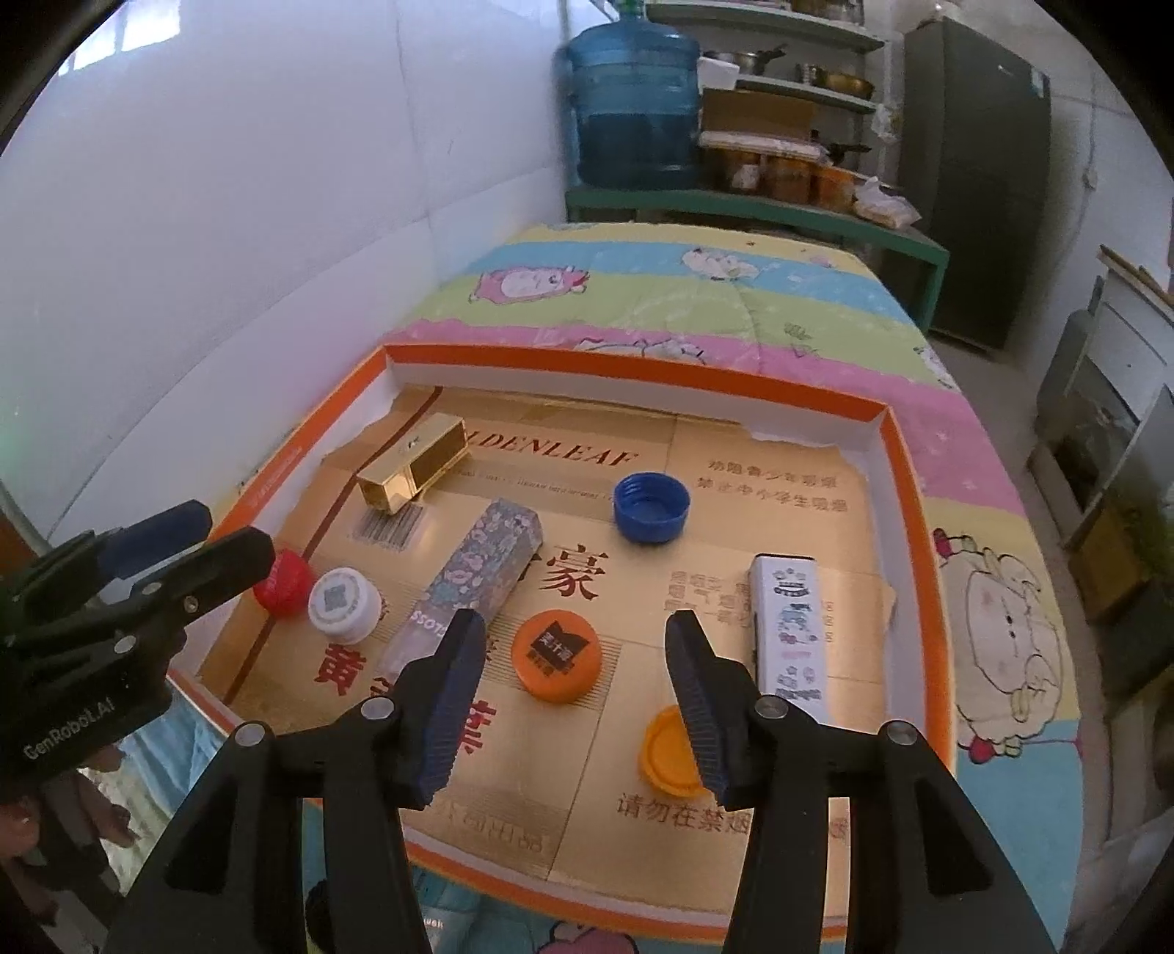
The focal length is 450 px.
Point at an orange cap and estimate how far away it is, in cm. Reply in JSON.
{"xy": [556, 654], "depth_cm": 13.8}
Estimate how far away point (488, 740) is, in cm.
13.2
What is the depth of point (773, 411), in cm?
21.4
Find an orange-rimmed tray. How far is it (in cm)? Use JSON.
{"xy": [907, 470], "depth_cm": 16.1}
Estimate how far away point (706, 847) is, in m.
0.104
